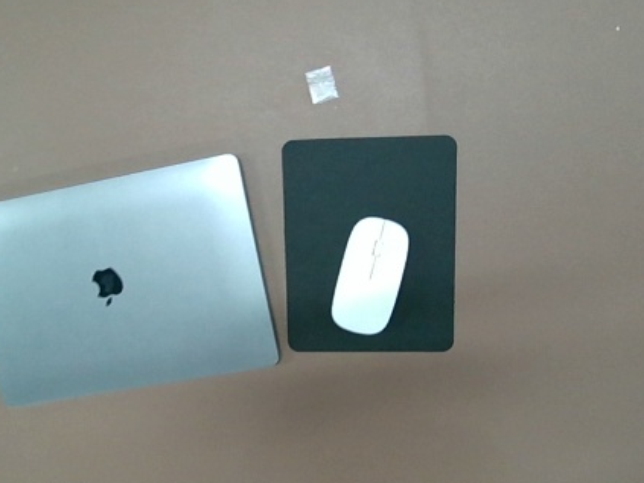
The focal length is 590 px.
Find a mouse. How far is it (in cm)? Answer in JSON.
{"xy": [369, 275], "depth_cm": 56.9}
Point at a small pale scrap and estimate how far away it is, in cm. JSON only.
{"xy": [323, 86], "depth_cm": 54.4}
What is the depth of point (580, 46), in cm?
51.7
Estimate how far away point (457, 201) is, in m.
0.552
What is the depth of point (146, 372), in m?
0.600
